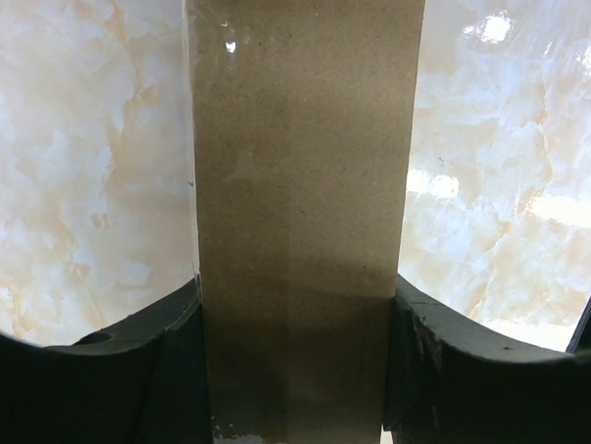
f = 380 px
The real-world distance between the point at (280, 135) and the point at (459, 125) is approximately 12.7 cm.
The real-world distance between the point at (513, 40) and the point at (216, 290) is approximately 17.1 cm.
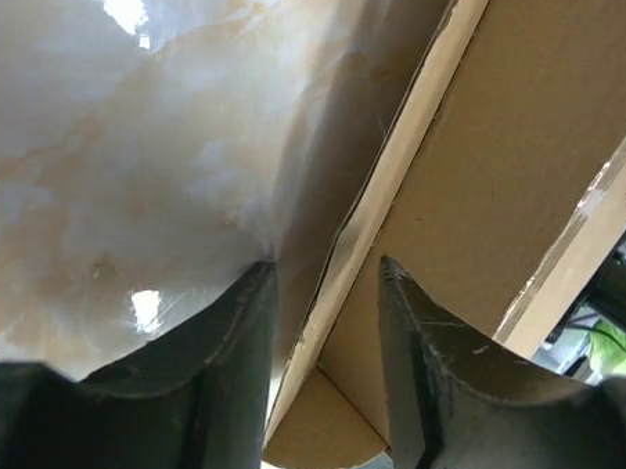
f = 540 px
The real-world distance between the point at (279, 361) and the point at (194, 353) is approximately 10.8 cm.
The real-world distance between the point at (596, 313) and the point at (434, 68) is approximately 51.4 cm.
